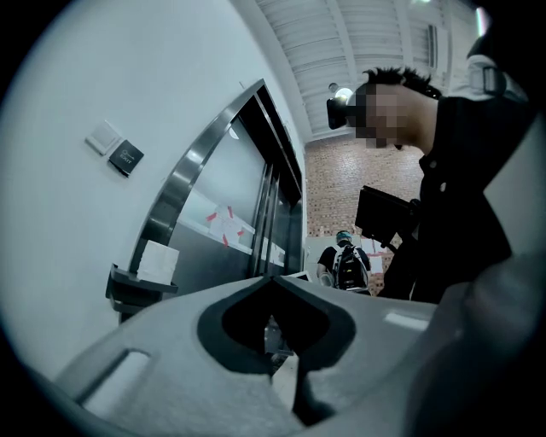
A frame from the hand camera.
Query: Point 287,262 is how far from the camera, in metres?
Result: approx. 1.980 m
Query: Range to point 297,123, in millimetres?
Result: approx. 3768 mm
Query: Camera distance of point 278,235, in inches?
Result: approx. 71.4 in
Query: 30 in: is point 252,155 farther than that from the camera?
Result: yes
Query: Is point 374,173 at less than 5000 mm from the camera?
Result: yes
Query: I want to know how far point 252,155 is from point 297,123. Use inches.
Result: approx. 141.5 in
